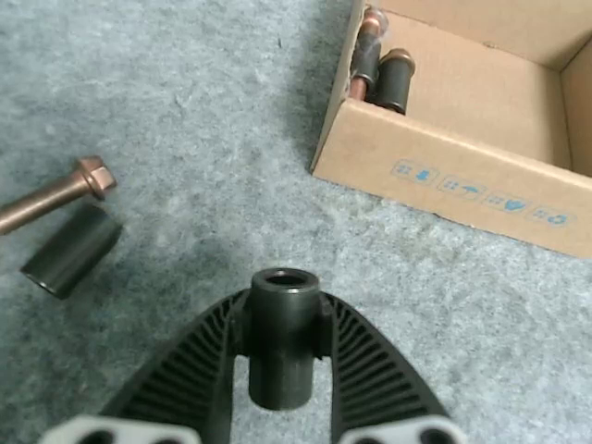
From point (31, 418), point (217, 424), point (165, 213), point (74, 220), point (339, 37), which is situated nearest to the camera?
point (217, 424)

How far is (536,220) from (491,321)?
0.054 meters

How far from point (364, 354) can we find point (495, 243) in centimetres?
14.7

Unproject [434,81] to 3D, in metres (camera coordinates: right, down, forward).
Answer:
(0.079, -0.088, 0.262)

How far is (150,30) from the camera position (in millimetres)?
226

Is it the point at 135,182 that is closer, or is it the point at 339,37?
the point at 135,182

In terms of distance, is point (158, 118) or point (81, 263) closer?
point (81, 263)

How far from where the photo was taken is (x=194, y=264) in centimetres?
17.4

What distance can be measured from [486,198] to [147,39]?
192 millimetres

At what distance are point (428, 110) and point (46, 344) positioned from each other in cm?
22.2

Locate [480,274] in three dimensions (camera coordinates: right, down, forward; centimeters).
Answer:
(8.5, 2.6, 20.7)

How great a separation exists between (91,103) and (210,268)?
3.93 inches

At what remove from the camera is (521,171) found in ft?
0.575

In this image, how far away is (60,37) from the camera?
8.28 inches

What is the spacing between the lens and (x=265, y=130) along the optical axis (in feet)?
0.705

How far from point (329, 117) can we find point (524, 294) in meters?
0.130

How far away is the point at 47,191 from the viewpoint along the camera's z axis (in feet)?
0.542

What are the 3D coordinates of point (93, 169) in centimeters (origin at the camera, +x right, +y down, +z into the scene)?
(-8.7, -2.2, 17.1)

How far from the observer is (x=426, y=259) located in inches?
8.00

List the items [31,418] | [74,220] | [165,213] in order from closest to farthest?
1. [31,418]
2. [74,220]
3. [165,213]

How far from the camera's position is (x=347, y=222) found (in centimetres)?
20.2

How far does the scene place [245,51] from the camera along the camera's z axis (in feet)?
0.776

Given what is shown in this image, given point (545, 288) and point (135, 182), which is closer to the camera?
point (135, 182)
